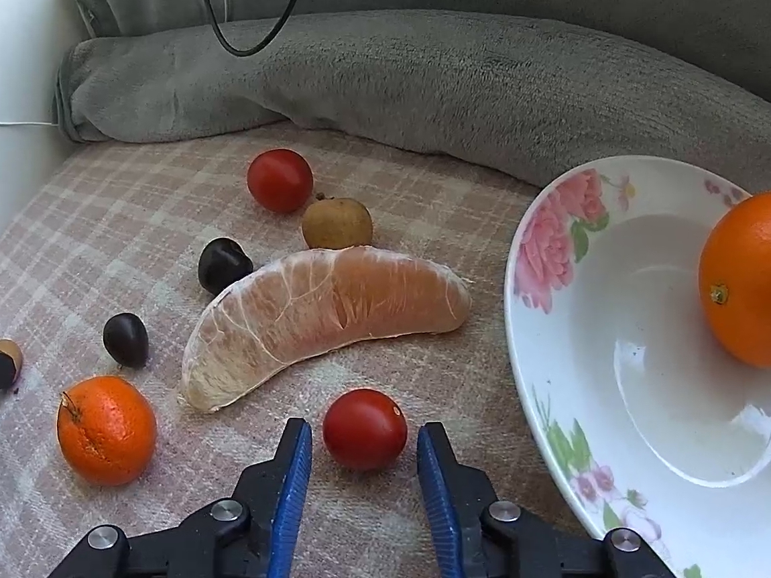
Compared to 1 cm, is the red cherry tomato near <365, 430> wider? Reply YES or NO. YES.
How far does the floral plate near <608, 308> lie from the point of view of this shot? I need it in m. 0.130 m.
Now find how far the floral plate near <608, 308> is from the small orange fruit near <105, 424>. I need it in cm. 17.9 cm.
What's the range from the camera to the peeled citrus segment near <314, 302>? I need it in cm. 14.4 cm.
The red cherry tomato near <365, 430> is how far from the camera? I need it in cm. 11.4 cm.
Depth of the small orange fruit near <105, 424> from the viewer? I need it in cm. 11.6 cm.
